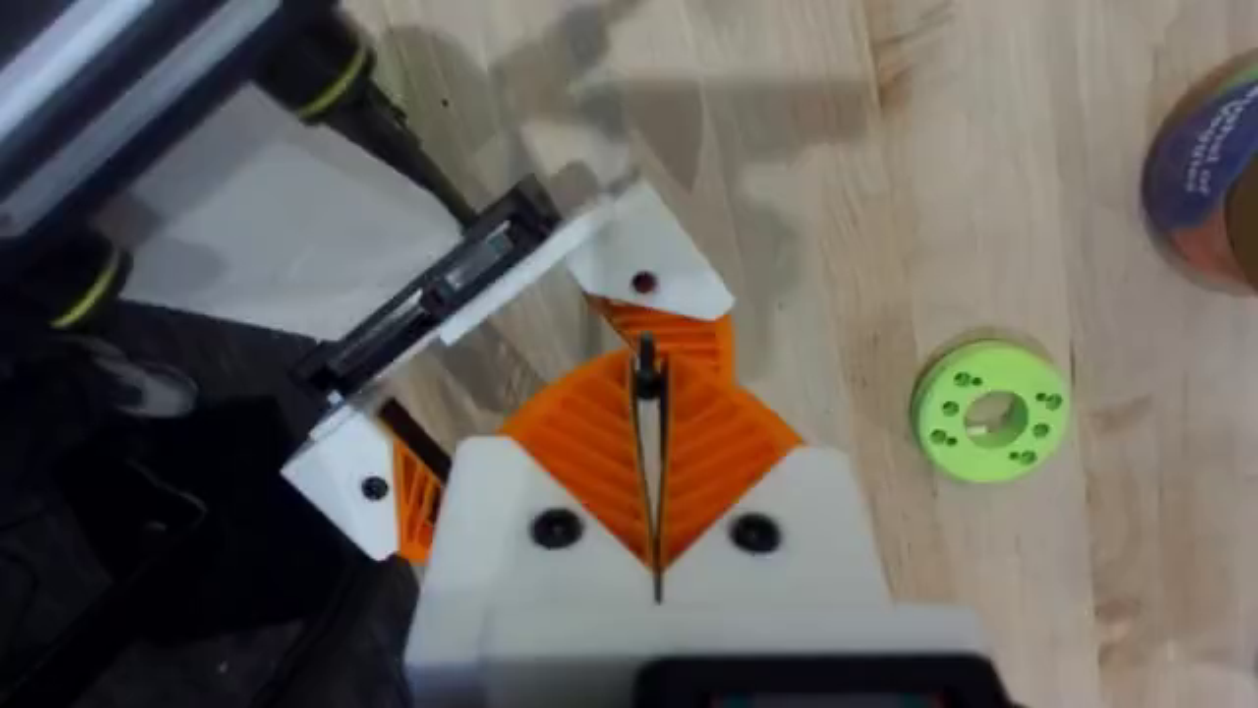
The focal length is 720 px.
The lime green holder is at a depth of 0.437 metres.
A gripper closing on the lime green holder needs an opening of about 0.087 metres.
